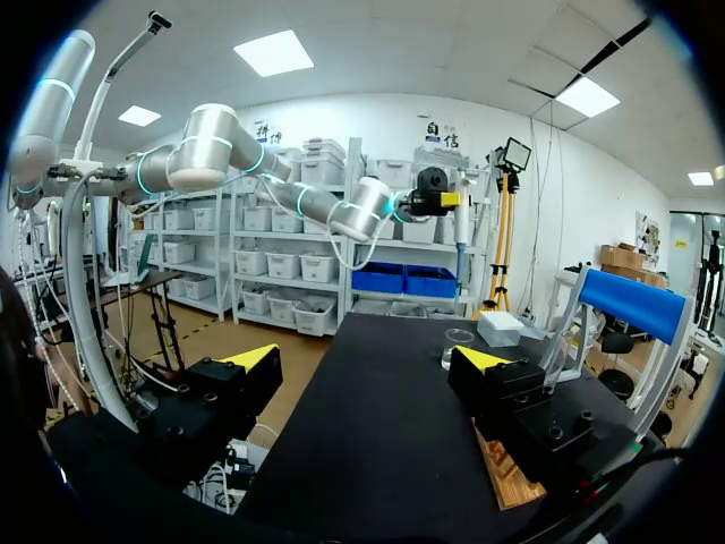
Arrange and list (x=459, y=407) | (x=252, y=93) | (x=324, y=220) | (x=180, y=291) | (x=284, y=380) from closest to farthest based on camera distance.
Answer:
(x=459, y=407), (x=324, y=220), (x=284, y=380), (x=252, y=93), (x=180, y=291)

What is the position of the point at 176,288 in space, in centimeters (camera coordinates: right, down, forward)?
(-244.2, 29.9, 232.2)

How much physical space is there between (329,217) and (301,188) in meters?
0.15

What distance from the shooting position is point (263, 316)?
85.61 inches

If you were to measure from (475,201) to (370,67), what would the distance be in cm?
162.5

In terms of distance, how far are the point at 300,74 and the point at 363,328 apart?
2.54m

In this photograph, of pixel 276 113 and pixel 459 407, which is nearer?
pixel 459 407

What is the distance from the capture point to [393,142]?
89.32 inches

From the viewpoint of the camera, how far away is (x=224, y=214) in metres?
2.20

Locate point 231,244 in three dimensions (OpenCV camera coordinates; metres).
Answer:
(-1.334, -0.204, 2.077)

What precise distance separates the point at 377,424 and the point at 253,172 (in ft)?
2.29

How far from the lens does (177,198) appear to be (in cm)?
227.1

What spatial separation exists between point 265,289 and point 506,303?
2.44 meters

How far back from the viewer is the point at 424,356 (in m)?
0.54

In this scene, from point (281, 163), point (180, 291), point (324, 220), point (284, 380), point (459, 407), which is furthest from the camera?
point (180, 291)

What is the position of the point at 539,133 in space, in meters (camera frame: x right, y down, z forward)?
(2.111, -1.614, 2.021)

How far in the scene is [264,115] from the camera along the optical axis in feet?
7.79

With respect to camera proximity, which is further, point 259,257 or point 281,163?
point 259,257

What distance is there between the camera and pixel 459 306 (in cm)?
233.0

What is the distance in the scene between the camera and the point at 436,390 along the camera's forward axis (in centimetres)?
40.8

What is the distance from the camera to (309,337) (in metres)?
2.13

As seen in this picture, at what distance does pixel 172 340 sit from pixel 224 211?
5.073ft

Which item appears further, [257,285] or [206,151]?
[257,285]
